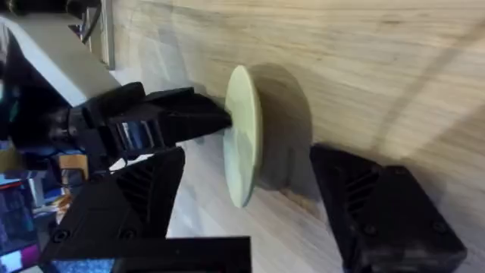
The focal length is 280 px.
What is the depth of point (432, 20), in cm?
14.3
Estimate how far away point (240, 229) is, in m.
0.295
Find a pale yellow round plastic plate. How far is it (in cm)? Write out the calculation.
Location: (243, 136)
Endpoints: (242, 66), (242, 206)
Span in pixels = 206 - 66 = 140 px
Actual span ≈ 10.3 cm
Distance = focal length * actual span / span in pixels = 280 * 10.3 / 140 = 20.6 cm
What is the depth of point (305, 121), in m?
0.211
